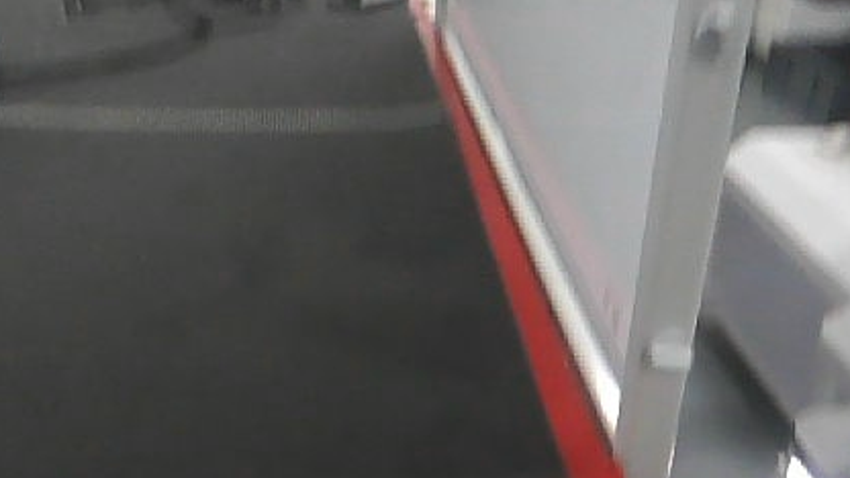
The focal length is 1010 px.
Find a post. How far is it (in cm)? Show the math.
Pixel: (683, 227)
Edge pixels: (647, 220), (713, 230)
Span in the image = √((713 - 647)² + (230 - 220)²) = 67 px
True span ≈ 3.7 cm
Distance = focal length · true span / span in the image = 1010 · 3.7 / 67 = 55.8 cm
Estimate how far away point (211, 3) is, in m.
1.745
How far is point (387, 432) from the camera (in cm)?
68.0
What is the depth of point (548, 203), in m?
0.928
